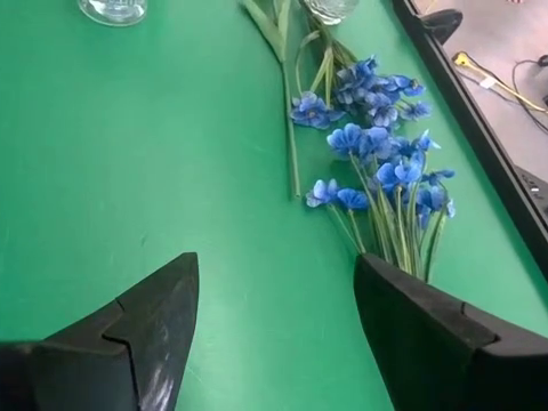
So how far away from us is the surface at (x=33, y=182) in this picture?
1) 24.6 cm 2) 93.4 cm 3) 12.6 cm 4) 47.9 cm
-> 1
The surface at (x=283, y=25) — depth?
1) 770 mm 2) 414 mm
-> 2
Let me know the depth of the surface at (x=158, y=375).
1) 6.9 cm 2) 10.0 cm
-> 1
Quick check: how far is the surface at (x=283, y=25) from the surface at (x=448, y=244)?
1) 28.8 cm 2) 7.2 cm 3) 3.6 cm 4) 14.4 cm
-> 1
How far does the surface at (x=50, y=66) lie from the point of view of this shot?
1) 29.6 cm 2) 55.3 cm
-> 1
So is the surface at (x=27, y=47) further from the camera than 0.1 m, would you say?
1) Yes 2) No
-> 1
